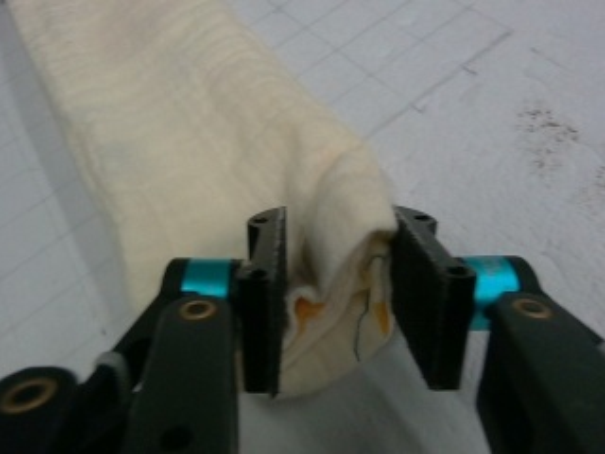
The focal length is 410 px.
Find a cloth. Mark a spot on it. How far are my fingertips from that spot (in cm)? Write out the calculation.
Where the fingertips would meet: pixel (327, 250), depth ≈ 11.2 cm
Cloth: pixel (207, 144), depth ≈ 14.2 cm
Ahead = object depth - fingertip depth = 14.2 - 11.2 = 3.0 cm
Right of the fingertips ≈ -3.9 cm
Down from the fingertips ≈ -3.5 cm
Straight-line distance = √(ahead² + right² + down²) = √(3.0² + (-3.9)² + (-3.5)²) = 6.0 cm
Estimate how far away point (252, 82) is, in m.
0.153
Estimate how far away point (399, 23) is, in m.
0.156
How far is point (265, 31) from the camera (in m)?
0.168
